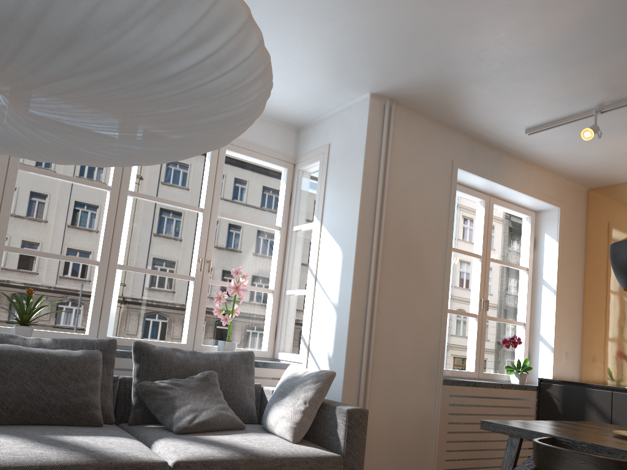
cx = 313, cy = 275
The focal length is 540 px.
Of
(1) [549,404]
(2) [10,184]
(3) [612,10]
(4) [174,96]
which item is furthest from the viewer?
(1) [549,404]

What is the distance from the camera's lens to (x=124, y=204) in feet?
12.5

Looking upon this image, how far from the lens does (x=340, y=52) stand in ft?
11.1

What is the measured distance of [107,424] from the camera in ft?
9.75

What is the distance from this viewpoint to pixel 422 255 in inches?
161

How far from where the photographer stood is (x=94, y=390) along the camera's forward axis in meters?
2.85

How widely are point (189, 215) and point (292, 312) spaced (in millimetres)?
26379

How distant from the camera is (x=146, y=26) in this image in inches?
39.5

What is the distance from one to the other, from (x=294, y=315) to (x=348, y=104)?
27123 millimetres

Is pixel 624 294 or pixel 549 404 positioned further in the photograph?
pixel 624 294

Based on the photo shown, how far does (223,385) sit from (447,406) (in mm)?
1788

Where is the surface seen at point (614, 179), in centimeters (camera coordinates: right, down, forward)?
(281, -90, 506)

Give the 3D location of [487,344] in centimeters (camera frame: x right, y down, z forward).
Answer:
(1551, 613, 4839)

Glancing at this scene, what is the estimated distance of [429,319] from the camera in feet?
13.4

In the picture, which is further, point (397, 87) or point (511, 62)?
point (397, 87)

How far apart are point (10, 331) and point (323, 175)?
2416mm

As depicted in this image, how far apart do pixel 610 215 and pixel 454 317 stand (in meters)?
44.4

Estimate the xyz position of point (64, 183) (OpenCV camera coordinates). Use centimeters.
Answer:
(-2452, -905, 5335)

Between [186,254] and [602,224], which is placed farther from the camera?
[186,254]

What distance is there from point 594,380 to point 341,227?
3005 millimetres

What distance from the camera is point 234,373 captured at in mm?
3473

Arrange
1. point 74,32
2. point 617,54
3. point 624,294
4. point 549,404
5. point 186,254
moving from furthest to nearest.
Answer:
point 186,254, point 624,294, point 549,404, point 617,54, point 74,32

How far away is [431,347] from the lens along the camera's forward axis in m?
4.10
